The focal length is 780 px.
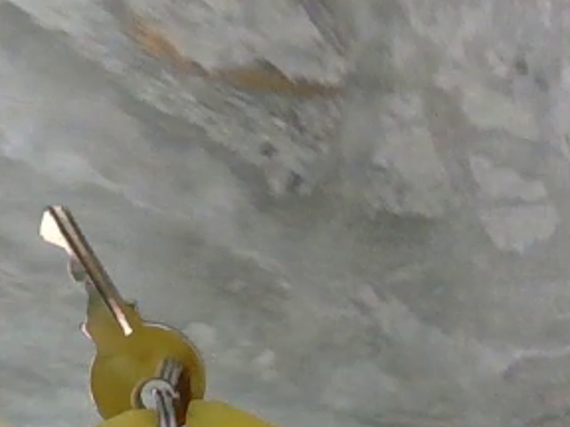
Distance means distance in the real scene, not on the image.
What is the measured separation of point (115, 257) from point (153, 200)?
0.039ft

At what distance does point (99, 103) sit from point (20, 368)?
50 millimetres

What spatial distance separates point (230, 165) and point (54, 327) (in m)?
0.042

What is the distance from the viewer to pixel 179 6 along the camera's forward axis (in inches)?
4.82

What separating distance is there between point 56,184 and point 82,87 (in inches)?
0.68

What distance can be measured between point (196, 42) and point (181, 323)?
47 mm

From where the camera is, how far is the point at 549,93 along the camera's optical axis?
0.125m

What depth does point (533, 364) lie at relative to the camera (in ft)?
0.438

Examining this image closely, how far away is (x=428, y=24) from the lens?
123 millimetres

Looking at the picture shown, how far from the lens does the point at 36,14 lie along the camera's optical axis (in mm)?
123

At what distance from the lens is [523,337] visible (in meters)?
0.133

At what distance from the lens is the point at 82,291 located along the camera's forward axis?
0.132m

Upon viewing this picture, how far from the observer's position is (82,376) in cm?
13.5

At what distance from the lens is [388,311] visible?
13.2 centimetres

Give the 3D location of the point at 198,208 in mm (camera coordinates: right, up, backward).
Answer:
(-14, 1, -129)

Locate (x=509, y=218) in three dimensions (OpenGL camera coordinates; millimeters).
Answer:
(35, -1, -129)

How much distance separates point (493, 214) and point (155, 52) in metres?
0.060

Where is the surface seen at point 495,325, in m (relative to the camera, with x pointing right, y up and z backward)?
(0.033, -0.018, -0.132)
